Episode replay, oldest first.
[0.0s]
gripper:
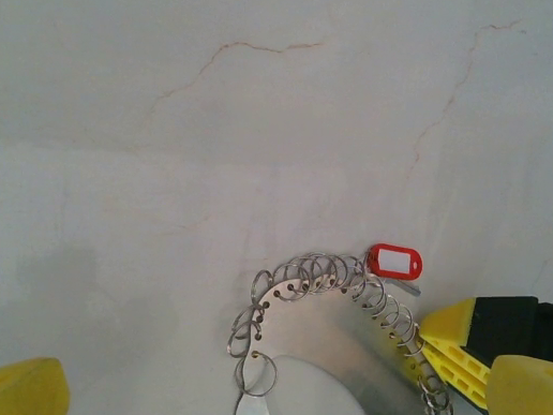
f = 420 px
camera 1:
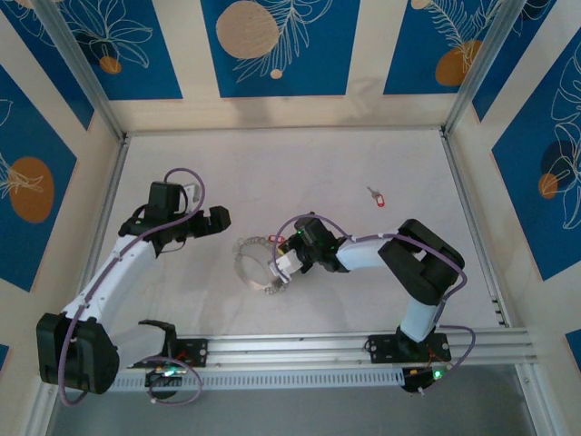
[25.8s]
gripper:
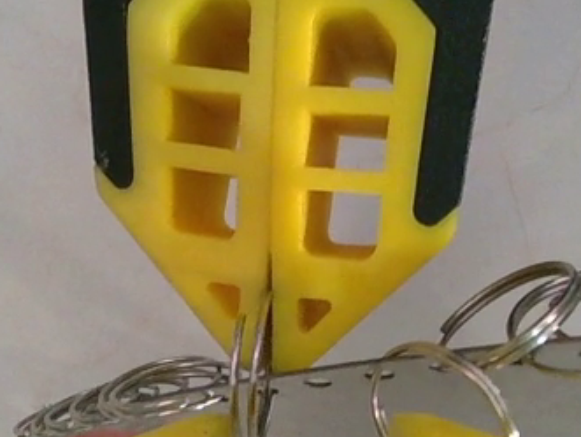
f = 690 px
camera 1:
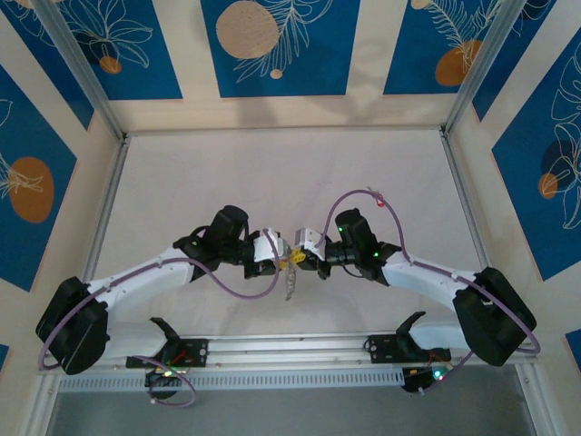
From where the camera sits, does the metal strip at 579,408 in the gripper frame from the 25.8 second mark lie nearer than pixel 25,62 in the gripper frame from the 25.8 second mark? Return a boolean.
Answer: true
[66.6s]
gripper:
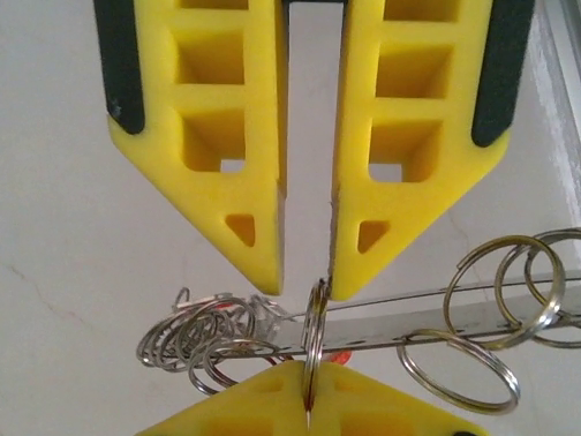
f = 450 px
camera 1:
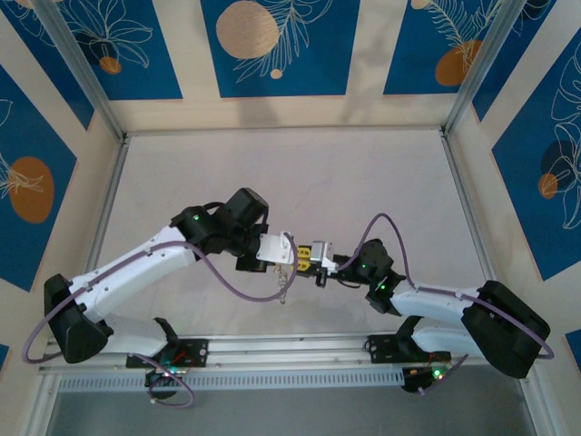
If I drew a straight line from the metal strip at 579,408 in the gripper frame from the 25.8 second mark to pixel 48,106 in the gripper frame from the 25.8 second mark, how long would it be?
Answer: 9.8 inches
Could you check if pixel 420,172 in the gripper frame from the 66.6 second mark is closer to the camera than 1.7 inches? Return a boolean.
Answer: false
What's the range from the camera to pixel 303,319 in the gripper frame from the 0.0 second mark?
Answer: 10.0 inches
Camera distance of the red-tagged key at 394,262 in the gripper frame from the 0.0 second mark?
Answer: 11.3 inches
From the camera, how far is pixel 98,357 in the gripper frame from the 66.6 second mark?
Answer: 12.7 inches
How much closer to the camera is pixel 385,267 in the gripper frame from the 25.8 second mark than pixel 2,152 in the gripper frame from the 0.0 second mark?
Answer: 3.9 inches
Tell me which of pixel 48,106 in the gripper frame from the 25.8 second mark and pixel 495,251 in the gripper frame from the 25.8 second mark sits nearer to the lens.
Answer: pixel 495,251 in the gripper frame from the 25.8 second mark
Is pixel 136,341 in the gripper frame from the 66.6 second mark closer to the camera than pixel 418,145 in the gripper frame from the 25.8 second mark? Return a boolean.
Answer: false
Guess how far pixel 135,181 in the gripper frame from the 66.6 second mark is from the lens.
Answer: 12.8 inches
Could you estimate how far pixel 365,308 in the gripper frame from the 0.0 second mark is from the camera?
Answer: 10.8 inches
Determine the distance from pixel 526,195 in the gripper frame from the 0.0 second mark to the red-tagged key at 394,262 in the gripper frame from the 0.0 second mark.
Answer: 6.4 inches
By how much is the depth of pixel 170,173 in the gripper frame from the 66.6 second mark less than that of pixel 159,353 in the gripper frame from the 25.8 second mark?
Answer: 6.5 inches
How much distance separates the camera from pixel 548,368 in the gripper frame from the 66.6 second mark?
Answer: 9.8 inches
